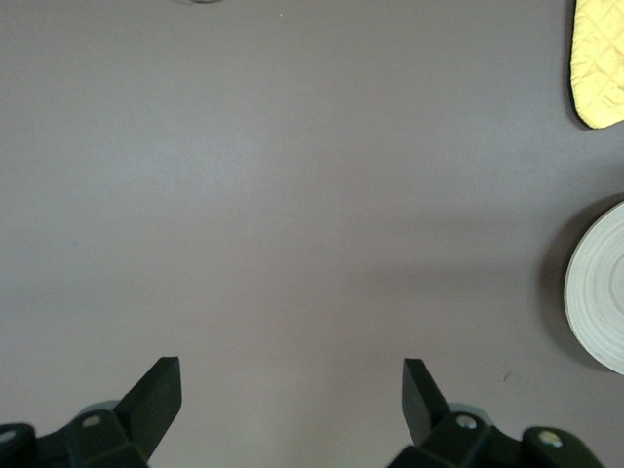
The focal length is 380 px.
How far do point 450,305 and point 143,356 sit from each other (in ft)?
1.719

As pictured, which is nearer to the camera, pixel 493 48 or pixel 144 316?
pixel 493 48

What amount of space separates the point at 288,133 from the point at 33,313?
52.7 centimetres

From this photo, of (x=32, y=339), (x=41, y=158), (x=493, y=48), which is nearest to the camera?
(x=493, y=48)

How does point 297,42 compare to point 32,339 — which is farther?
point 32,339

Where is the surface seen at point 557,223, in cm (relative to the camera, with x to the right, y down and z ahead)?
(38.5, -2.3, 59.6)

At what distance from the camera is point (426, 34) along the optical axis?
0.562 m

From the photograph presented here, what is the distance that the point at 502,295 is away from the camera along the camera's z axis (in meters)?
0.614

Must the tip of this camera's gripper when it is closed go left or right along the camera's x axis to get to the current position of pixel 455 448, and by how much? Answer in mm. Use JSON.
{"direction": "right", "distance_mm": 45}

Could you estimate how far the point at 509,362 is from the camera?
62.9cm

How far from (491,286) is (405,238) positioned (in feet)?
0.537

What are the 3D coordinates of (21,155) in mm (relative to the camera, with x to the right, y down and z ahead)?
(-470, -133, 601)

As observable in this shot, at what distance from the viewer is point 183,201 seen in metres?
0.604

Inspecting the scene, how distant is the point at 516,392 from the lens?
2.086 ft

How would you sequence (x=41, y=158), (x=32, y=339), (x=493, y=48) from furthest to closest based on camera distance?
(x=32, y=339) > (x=41, y=158) > (x=493, y=48)

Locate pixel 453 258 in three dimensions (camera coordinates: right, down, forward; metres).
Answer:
(0.223, 0.033, 0.607)

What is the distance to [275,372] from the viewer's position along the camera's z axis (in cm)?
64.0

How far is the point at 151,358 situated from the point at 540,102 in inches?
29.55

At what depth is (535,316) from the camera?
2.026ft

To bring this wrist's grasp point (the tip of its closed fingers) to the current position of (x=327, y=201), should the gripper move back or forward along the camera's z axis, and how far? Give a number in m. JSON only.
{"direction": "forward", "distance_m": 0.434}

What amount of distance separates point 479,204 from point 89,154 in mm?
624

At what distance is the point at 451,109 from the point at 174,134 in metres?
0.432

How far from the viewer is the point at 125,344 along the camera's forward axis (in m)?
0.640

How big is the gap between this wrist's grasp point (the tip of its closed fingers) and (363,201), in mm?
458

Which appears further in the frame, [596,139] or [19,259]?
[19,259]

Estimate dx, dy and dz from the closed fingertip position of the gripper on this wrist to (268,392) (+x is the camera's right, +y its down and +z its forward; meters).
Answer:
(-0.069, 0.202, 0.481)

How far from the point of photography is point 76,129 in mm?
593
